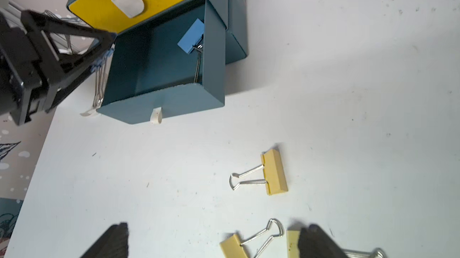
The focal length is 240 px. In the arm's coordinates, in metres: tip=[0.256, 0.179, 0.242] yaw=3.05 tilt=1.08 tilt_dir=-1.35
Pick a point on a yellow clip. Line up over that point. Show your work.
Yellow clip: at (273, 170)
Spot straight below the gripper: (314, 246)
Gap right in the picture ≈ -0.034 m
Gap up in the picture ≈ 0.081 m
Picture right, in the arm's axes = (cos(yaw), sin(yaw)) = (cos(3.05), sin(3.05)) = (-0.996, 0.091)
Picture up, in the arm's axes = (-sin(yaw), cos(yaw)) = (-0.091, -0.996)
Move = gap right × picture right + gap up × picture up = -0.034 × (-0.996, 0.091) + 0.081 × (-0.091, -0.996) = (0.026, -0.084) m
Target = tip + move = (0.256, 0.179) + (0.026, -0.084) = (0.282, 0.095) m
Distance to move = √(0.026² + (-0.084)²) = 0.088 m
Lined up already (within 0.02 m)? 0.088 ≥ 0.02, so no
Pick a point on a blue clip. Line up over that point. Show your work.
Blue clip: at (192, 36)
Spot straight below the gripper: (314, 246)
Gap right in the picture ≈ -0.113 m
Gap up in the picture ≈ 0.269 m
Picture right, in the arm's axes = (cos(yaw), sin(yaw)) = (cos(3.05), sin(3.05)) = (-0.996, 0.091)
Picture up, in the arm's axes = (-sin(yaw), cos(yaw)) = (-0.091, -0.996)
Move = gap right × picture right + gap up × picture up = -0.113 × (-0.996, 0.091) + 0.269 × (-0.091, -0.996) = (0.088, -0.278) m
Target = tip + move = (0.256, 0.179) + (0.088, -0.278) = (0.344, -0.099) m
Distance to move = √(0.088² + (-0.278)²) = 0.292 m
Lined up already (within 0.02 m)? 0.292 ≥ 0.02, so no
